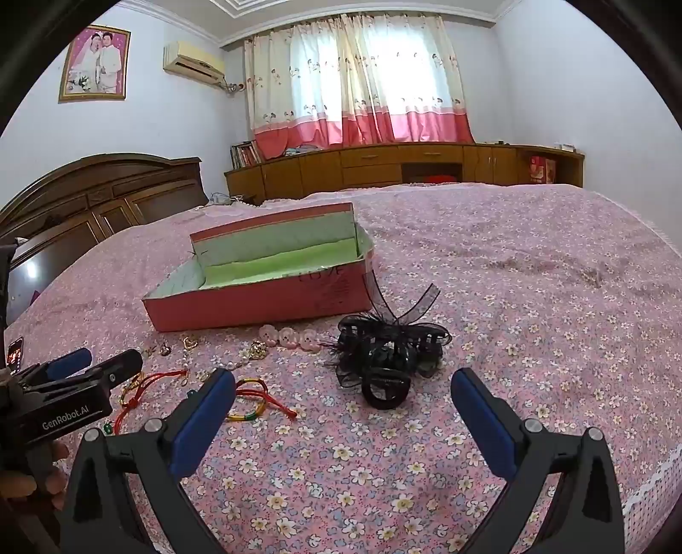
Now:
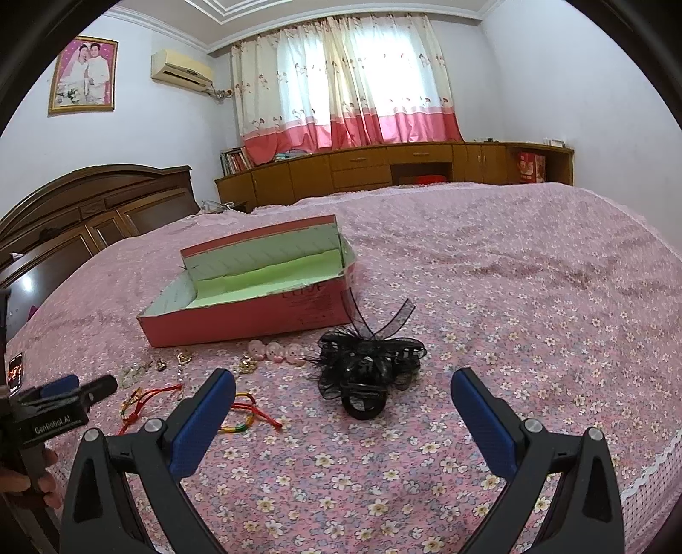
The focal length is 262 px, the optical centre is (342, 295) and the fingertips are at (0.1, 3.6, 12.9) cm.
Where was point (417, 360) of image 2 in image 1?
[440, 348]
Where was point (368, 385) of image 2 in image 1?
[393, 370]
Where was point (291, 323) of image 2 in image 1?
[305, 308]
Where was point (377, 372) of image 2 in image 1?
[399, 358]
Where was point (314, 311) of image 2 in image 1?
[330, 296]
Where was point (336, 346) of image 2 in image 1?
[356, 331]
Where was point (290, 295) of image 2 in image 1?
[306, 278]
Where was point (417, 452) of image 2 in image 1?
[443, 443]
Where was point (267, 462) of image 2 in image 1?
[279, 453]
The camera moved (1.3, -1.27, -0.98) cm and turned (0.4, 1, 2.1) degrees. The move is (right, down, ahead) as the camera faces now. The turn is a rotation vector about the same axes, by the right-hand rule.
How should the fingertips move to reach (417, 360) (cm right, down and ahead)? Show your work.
Match in image 1: (440, 348)
Lens distortion: too large to triangulate
Depth ≈ 19.4 cm
Right of the camera ≈ 5.9 cm
Down from the camera ≈ 5.0 cm
From the fingertips = (right, down, depth) − fingertips = (5.9, 5.0, 19.4) − (0.1, 3.6, 12.9) = (5.8, 1.4, 6.5) cm
Would the fingertips close on that exact spot? no
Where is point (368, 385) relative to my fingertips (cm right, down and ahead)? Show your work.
Match in image 1: (393, 370)
Lens distortion: small
Corrected for the turn = (393, 370) rotated by (-0.4, -1, -2.1) degrees = (391, 370)
Shift in x = 391 − 368 = 23 px
Pixels from centre = 391 − 342 = 49 px
Depth = (focal length × move right − pixels from centre × move ahead) ÷ shift = (262 × 1.3 − 49 × (-0.98)) ÷ 23 = (340.6 − (-48.02)) ÷ 23 = 388.62 ÷ 23 = 16.9 cm
Right of the camera ≈ 1.8 cm
Down from the camera ≈ 6.1 cm
From the fingertips = (right, down, depth) − fingertips = (1.8, 6.1, 16.9) − (0.1, 3.6, 12.9) = (1.7, 2.5, 4.0) cm
Would the fingertips close on that exact spot? no
